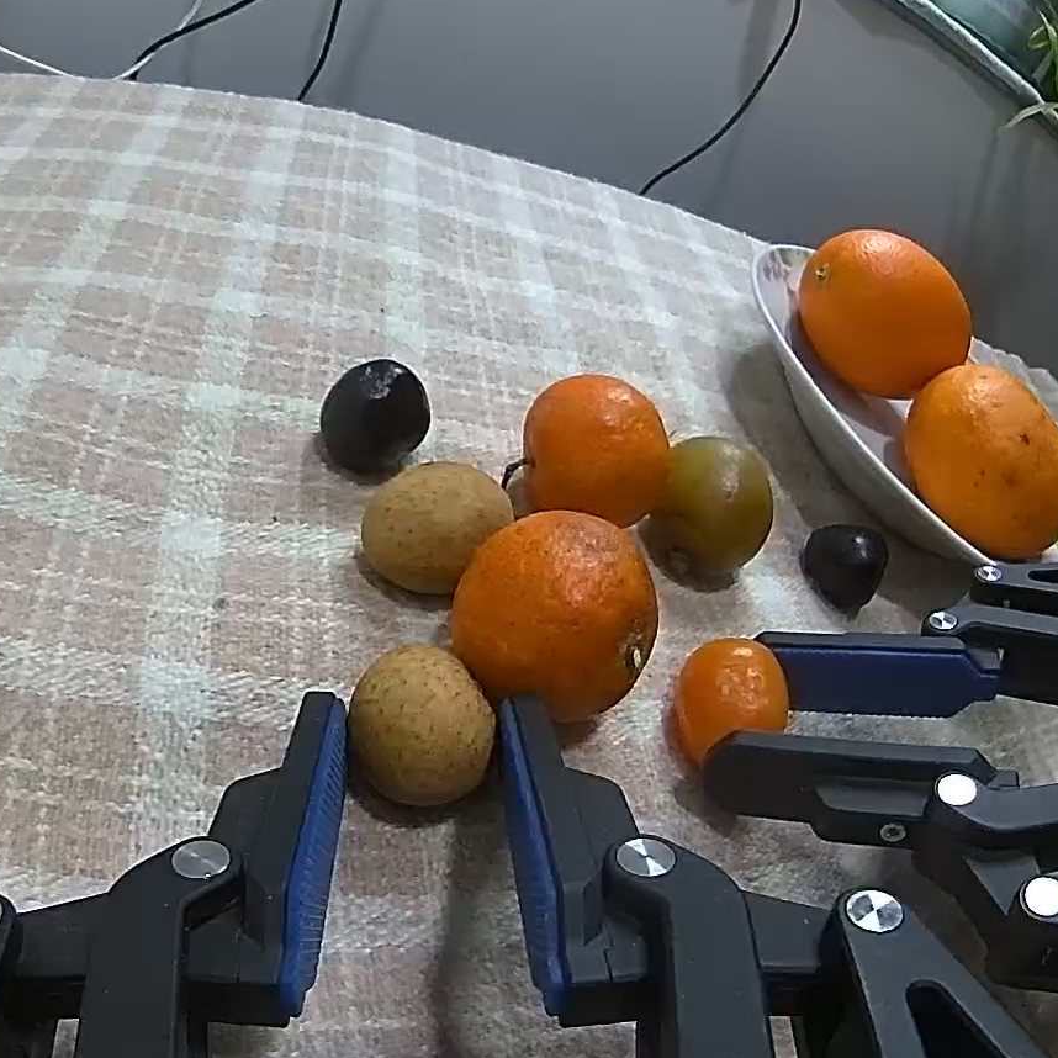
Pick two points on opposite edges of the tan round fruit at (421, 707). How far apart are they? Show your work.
Real size ≈ 2.7 cm
Endpoints: (421, 644), (421, 810)
Size in pixels = 810 − 644 = 166 px
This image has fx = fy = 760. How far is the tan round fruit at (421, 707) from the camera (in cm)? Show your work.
Depth = focal length × real size / size in pixels = 760 × 2.7 / 166 = 12.4 cm
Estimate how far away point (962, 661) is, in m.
0.128
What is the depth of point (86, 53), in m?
0.381
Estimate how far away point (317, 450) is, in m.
0.172
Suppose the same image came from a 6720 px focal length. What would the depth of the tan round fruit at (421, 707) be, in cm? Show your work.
Depth = focal length × real size / size in pixels = 6720 × 2.7 / 166 = 109.3 cm
